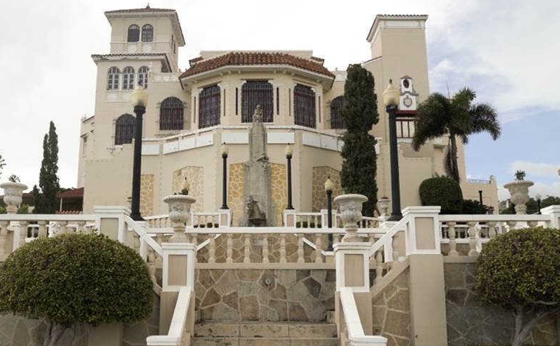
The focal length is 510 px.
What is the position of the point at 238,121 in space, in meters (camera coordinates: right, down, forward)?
(-2.46, -2.95, 29.52)

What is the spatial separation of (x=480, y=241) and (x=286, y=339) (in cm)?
409

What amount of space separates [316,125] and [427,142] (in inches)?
269

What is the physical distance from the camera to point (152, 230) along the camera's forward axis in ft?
38.0

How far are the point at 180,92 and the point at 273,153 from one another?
11.2m

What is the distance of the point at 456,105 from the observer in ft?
87.4

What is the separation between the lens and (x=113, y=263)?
7.78m

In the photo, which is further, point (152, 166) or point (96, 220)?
point (152, 166)

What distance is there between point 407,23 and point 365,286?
29.9 metres

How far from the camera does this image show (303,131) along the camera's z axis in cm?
2708

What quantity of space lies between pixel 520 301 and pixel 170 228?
711 centimetres

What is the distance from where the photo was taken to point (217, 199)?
1001 inches

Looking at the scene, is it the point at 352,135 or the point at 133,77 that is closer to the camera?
the point at 352,135

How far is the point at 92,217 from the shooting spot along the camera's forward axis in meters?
9.72

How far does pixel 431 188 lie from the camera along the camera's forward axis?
1019 inches

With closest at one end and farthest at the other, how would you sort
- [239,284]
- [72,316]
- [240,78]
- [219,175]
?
[72,316], [239,284], [219,175], [240,78]

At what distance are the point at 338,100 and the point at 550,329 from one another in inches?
1004

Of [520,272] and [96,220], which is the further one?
[96,220]

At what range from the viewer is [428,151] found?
31.9 meters

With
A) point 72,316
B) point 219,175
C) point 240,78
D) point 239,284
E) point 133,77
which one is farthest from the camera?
point 133,77

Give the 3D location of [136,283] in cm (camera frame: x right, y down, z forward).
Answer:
(-230, 178, 792)

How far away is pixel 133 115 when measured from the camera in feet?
117

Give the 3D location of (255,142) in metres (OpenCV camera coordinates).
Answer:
(-0.96, -1.15, 19.40)
